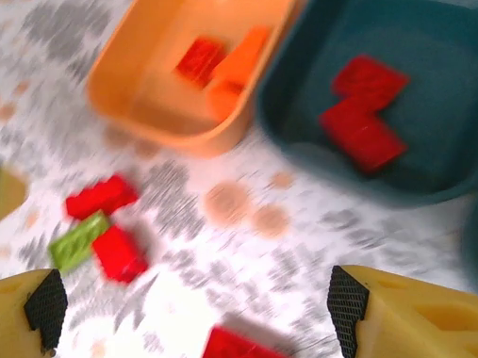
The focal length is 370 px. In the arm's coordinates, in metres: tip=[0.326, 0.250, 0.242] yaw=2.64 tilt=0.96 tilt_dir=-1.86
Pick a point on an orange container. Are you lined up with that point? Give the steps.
Orange container: pixel (200, 32)
Where the gripper would land, going straight down: (280, 319)
Gap right in the picture: about -0.052 m
Gap up in the picture: about 0.302 m
Picture right, in the arm's axes = (cos(yaw), sin(yaw)) = (cos(2.64), sin(2.64)) = (-0.877, 0.481)
Picture up, in the arm's axes = (-sin(yaw), cos(yaw)) = (-0.481, -0.877)
Move = gap right * picture right + gap up * picture up = -0.052 * (-0.877, 0.481) + 0.302 * (-0.481, -0.877) = (-0.100, -0.290) m
New position = tip + move = (0.326, 0.250) + (-0.100, -0.290) = (0.226, -0.040) m
Length of the move = sqrt((-0.100)^2 + (-0.290)^2) = 0.307 m
Lined up (within 0.02 m)? 0.307 >= 0.02, so no
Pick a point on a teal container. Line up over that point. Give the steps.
Teal container: pixel (398, 60)
Where the gripper would land, going straight down: (280, 319)
Gap right in the picture: about 0.136 m
Gap up in the picture: about 0.212 m
Picture right, in the arm's axes = (cos(yaw), sin(yaw)) = (cos(2.64), sin(2.64)) = (-0.877, 0.481)
Picture up, in the arm's axes = (-sin(yaw), cos(yaw)) = (-0.481, -0.877)
Move = gap right * picture right + gap up * picture up = 0.136 * (-0.877, 0.481) + 0.212 * (-0.481, -0.877) = (-0.221, -0.121) m
New position = tip + move = (0.326, 0.250) + (-0.221, -0.121) = (0.105, 0.129) m
Length of the move = sqrt((-0.221)^2 + (-0.121)^2) = 0.252 m
Lined up already (within 0.02 m)? 0.252 >= 0.02, so no
